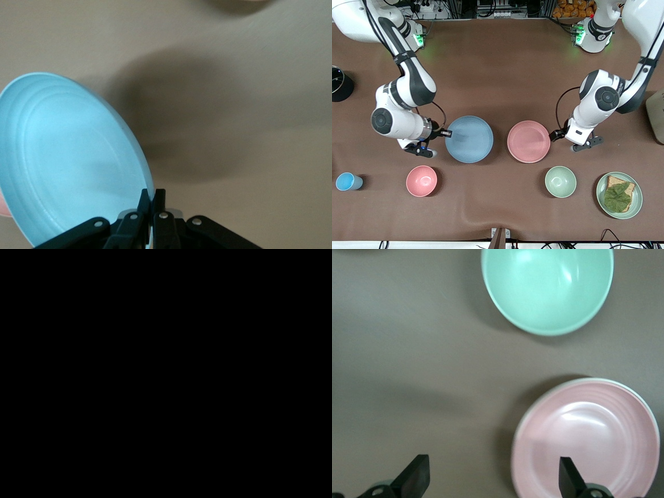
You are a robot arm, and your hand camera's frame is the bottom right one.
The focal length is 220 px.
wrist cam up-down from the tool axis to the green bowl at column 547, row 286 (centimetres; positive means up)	17.2
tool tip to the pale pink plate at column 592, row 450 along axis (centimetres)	12.6
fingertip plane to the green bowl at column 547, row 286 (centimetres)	11.5
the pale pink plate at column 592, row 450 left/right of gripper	right
